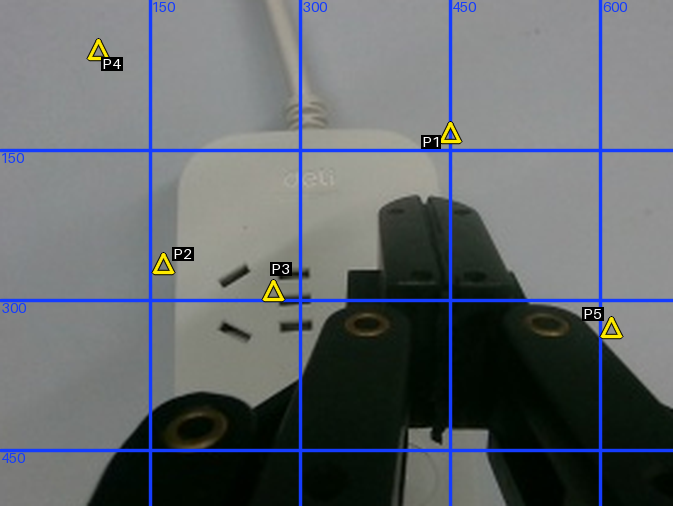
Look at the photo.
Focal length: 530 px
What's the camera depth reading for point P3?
13 cm

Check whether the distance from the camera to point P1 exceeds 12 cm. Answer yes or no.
yes

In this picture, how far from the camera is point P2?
17 cm

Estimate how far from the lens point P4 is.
19 cm

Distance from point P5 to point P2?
14 cm

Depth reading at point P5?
16 cm

